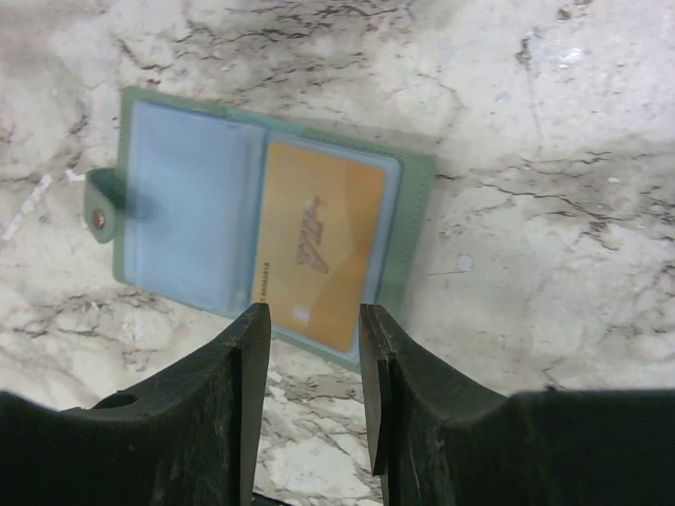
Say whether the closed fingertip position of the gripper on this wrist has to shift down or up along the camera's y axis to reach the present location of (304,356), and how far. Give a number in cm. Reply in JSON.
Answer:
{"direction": "down", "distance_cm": 3.4}

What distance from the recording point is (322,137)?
7.89 inches

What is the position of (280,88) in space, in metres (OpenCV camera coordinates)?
(-0.025, -0.073, 0.201)

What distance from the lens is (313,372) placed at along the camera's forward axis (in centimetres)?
23.6

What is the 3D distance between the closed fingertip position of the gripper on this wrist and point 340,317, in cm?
5.9

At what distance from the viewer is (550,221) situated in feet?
0.59

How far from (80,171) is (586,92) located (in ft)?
0.80

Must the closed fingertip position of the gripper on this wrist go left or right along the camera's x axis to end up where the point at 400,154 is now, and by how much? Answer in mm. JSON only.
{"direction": "right", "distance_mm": 33}

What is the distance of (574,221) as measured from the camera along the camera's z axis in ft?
0.59

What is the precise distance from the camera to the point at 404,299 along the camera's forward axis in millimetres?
209

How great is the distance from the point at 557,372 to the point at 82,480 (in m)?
0.20

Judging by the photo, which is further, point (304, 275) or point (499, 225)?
point (304, 275)

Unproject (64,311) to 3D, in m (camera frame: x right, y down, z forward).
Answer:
(-0.169, 0.036, 0.281)

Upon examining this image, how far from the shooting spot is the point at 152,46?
0.21 meters

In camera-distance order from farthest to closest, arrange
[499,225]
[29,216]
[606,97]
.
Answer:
1. [29,216]
2. [499,225]
3. [606,97]

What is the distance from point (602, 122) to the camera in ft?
0.55

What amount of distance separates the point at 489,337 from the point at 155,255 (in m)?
0.17

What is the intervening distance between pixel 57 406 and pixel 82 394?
0.03m

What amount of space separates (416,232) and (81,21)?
7.58 inches

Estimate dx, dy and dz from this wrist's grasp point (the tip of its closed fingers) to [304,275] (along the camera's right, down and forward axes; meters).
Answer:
(-0.008, -0.009, 0.059)

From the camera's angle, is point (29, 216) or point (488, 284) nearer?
point (488, 284)

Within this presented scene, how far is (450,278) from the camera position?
0.20 metres

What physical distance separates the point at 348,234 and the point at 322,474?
0.471 ft

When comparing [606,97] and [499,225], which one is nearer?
[606,97]

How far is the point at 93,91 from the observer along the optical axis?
231mm

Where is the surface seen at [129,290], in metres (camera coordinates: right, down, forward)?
(-0.119, 0.021, 0.260)

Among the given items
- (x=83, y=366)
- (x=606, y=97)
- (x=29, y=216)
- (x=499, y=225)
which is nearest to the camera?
(x=606, y=97)
